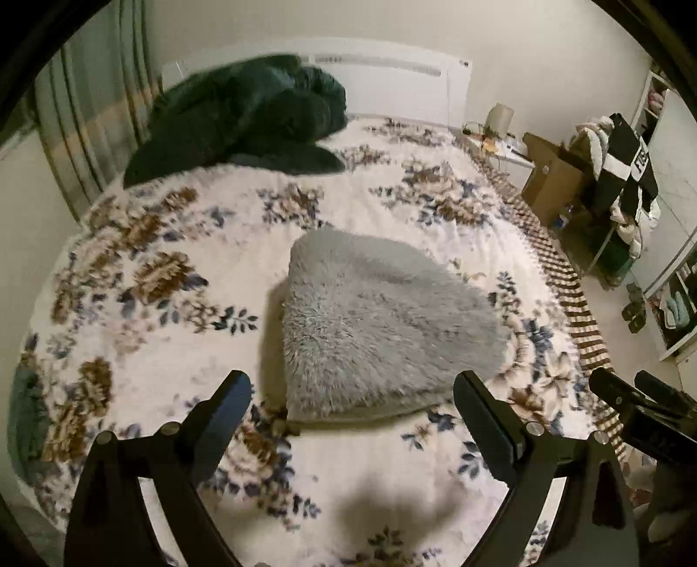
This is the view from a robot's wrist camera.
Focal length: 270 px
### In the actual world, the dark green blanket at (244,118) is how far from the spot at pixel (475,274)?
95.6 cm

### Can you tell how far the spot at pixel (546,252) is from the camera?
64.8 cm

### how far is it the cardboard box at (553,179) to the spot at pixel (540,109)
58.4 cm

